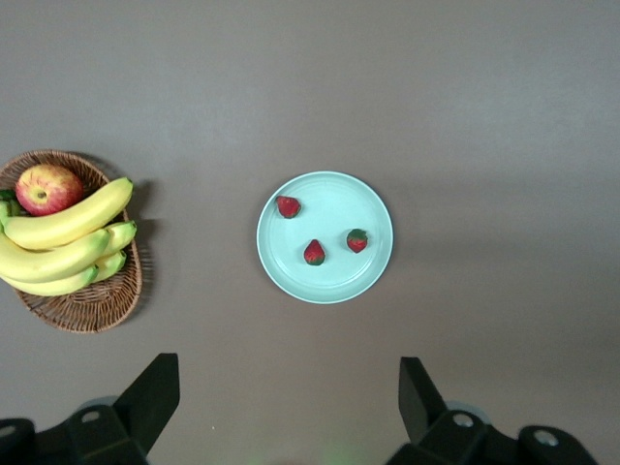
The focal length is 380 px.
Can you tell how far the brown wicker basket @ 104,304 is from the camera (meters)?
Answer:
0.590 m
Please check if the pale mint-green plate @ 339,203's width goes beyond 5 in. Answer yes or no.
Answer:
yes
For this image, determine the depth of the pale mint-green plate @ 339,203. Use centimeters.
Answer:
56.0 cm
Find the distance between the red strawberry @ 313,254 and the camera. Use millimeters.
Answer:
549 mm
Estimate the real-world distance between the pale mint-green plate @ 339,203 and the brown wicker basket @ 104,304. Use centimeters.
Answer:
40.3 cm
